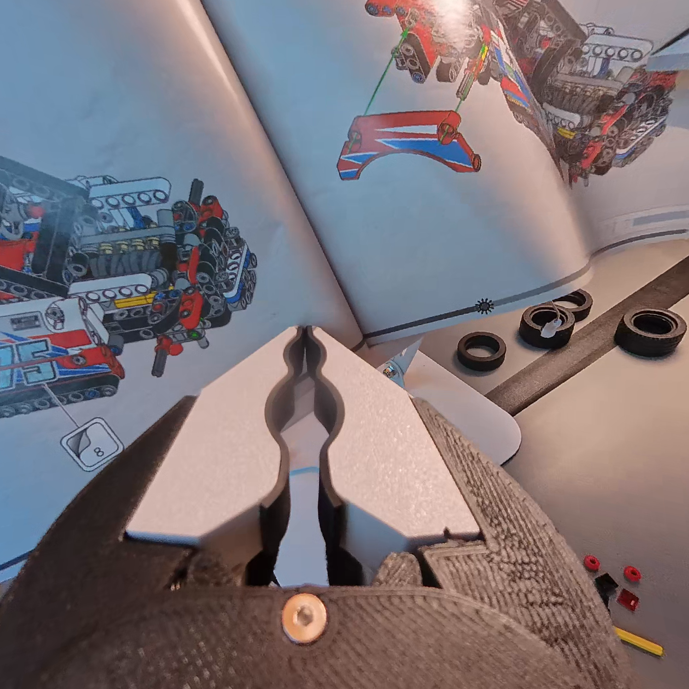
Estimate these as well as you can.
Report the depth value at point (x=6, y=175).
10.4 cm.
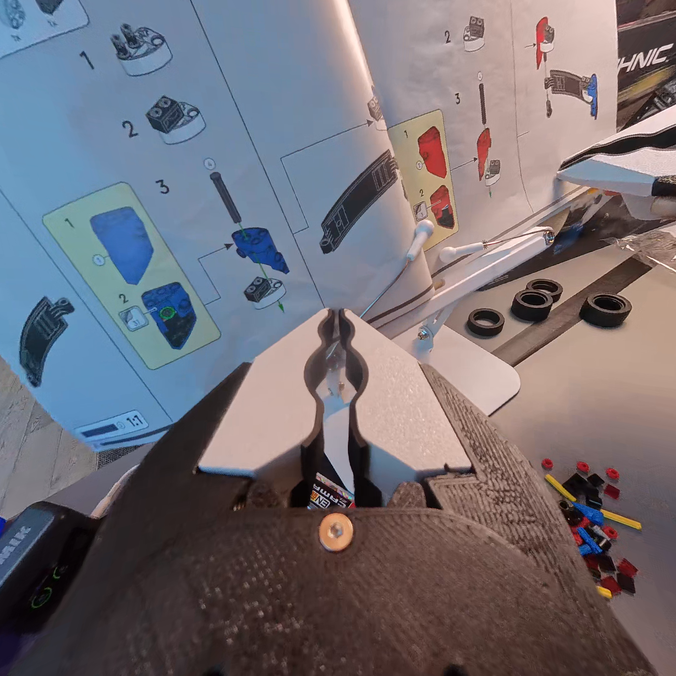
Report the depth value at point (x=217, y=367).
13.7 cm.
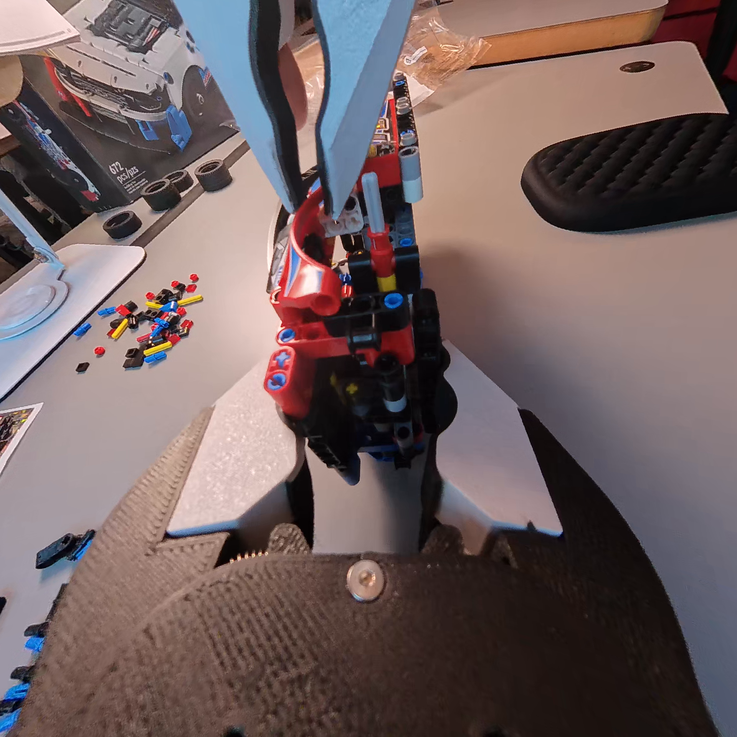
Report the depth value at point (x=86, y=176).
42.4 cm.
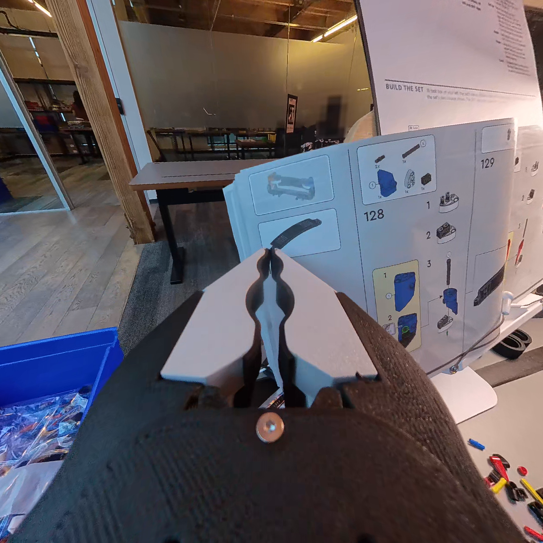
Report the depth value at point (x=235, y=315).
8.4 cm.
